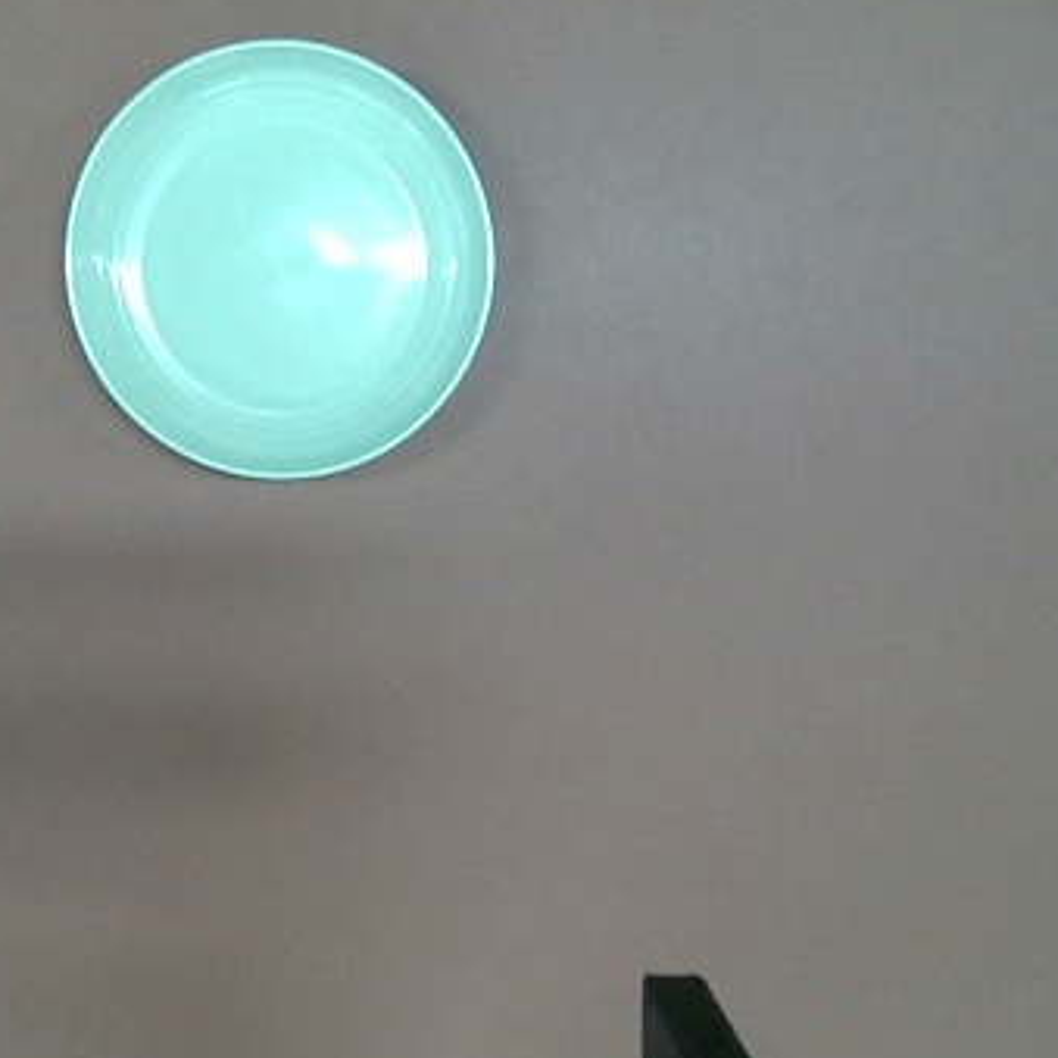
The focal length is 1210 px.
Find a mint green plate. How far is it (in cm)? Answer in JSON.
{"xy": [279, 226], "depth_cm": 57.2}
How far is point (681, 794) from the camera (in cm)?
61.1
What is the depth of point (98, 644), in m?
0.610
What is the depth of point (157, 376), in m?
0.579
